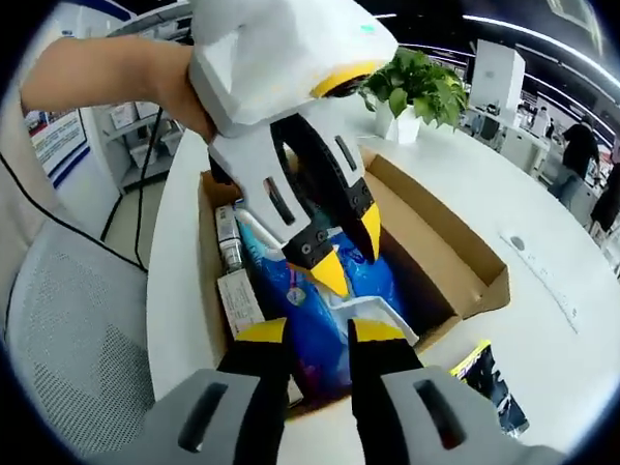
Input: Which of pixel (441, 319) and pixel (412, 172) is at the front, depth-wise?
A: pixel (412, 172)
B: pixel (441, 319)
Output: B
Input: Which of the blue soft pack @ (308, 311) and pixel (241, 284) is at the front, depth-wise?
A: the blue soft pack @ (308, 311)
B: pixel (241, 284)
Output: A
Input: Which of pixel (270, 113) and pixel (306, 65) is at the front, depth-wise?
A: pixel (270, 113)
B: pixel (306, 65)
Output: B
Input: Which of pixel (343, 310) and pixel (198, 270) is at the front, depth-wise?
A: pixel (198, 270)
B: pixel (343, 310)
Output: B
